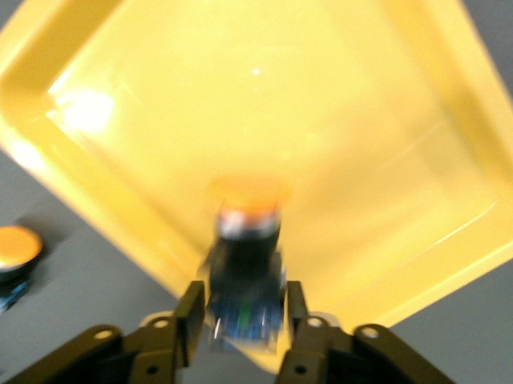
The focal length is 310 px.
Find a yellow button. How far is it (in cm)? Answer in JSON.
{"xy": [20, 243], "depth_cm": 24.6}
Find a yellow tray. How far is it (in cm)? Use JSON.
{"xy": [371, 104], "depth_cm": 21.9}
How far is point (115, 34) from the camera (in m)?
0.20
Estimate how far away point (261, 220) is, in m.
0.17
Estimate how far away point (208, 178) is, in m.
0.24
